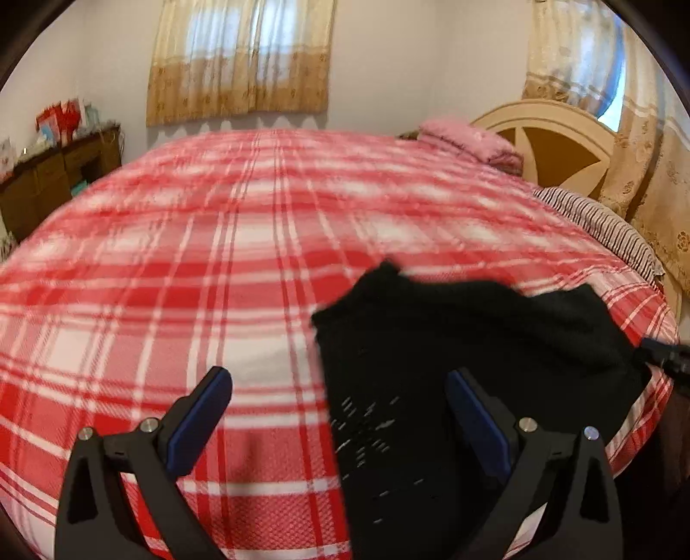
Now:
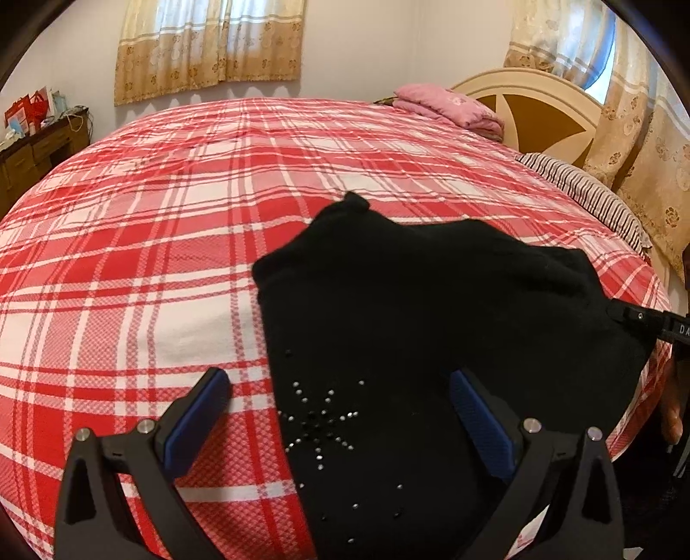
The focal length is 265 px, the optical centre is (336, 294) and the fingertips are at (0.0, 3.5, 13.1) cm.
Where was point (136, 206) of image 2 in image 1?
[188, 240]
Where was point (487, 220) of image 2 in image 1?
[503, 267]
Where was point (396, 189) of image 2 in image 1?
[422, 237]
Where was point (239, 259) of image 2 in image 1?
[291, 301]
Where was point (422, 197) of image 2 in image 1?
[446, 244]
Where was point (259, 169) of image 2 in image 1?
[300, 216]
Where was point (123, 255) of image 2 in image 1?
[183, 287]
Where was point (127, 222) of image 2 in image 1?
[182, 254]
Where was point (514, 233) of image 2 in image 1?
[526, 277]
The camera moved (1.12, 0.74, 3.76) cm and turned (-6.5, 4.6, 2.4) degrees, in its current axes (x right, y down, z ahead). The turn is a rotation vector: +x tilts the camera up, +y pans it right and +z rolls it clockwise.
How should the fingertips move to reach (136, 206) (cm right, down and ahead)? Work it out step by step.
Match in image 1: (188, 240)
Lens distortion: too large to triangulate
Depth ≈ 19.4 cm
Right of the camera ≈ -19.7 cm
Down from the camera ≈ -8.6 cm
Offset = (right, down, depth) − fingertips = (-19.7, -8.6, 19.4) − (0.0, 3.5, 13.1) = (-19.7, -12.1, 6.3) cm
Between the fingers? no
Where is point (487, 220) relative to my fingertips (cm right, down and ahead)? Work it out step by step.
Match in image 1: (503, 267)
Lens distortion: too large to triangulate
Depth ≈ 25.0 cm
Right of the camera ≈ 16.7 cm
Down from the camera ≈ -8.2 cm
Offset = (right, down, depth) − fingertips = (16.7, -8.2, 25.0) − (0.0, 3.5, 13.1) = (16.7, -11.7, 11.9) cm
Between the fingers? no
